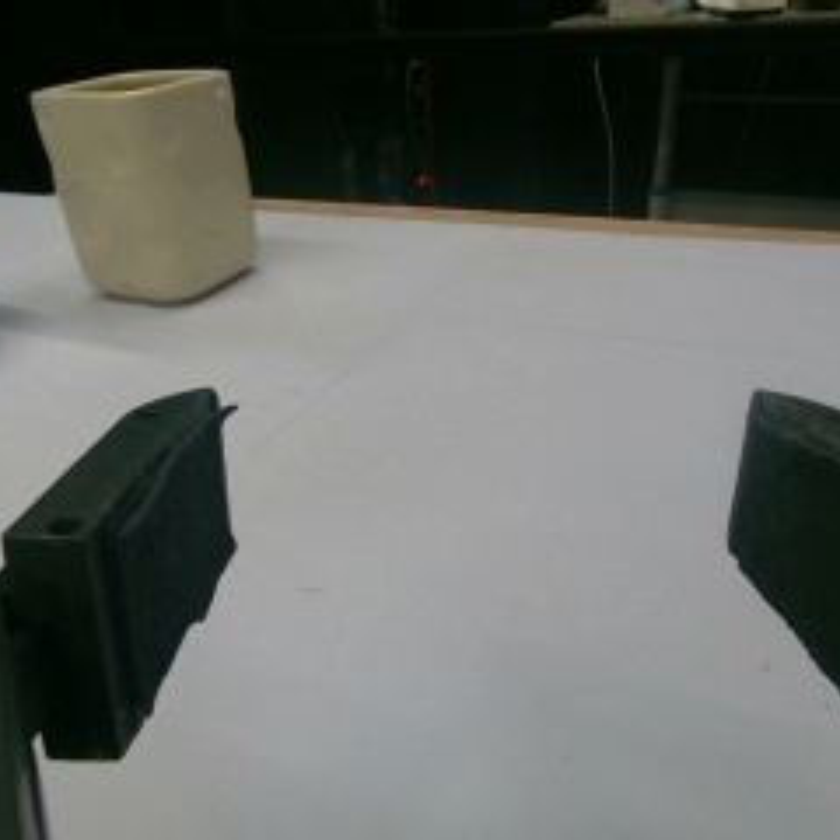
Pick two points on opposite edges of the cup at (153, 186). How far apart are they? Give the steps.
Actual size ≈ 9.7 cm
Edge pixels: (61, 204), (247, 169)
Apparent size = √((247 - 61)² + (204 - 169)²) = 189 px
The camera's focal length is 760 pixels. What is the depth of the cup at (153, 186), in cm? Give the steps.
Distance from the camera = focal length × actual size / apparent size = 760 × 9.7 / 189 = 39.0 cm
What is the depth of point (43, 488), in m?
0.261
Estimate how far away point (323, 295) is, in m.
0.405
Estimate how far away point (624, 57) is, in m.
1.430
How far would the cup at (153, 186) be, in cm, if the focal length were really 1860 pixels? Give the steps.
Distance from the camera = focal length × actual size / apparent size = 1860 × 9.7 / 189 = 95.5 cm
